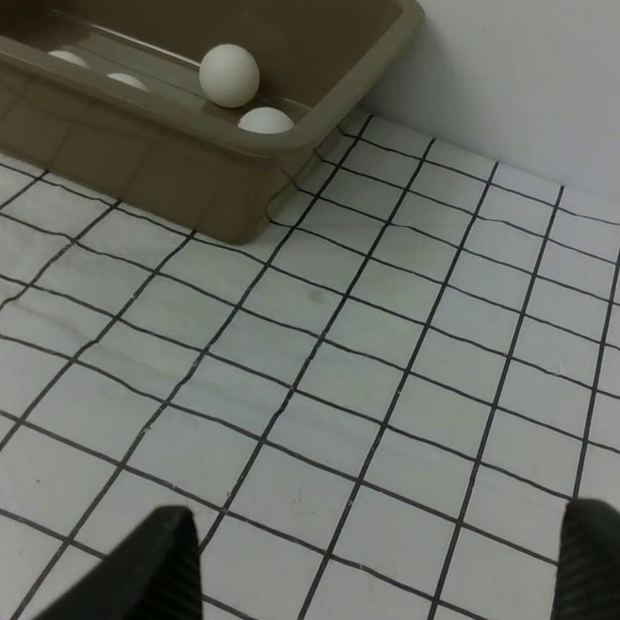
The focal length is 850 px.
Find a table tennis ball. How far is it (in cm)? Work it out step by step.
Pixel: (228, 73)
Edge pixels: (229, 44), (229, 107)
Size in the image = 107 − 44 = 63 px
Physical size ≈ 4.0 cm
Distance from the camera = focal length × physical size ÷ size in the image = 850 × 4.0 ÷ 63 = 54.0 cm
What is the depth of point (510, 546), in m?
0.375
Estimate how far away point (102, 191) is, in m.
0.494
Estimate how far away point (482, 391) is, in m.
0.440
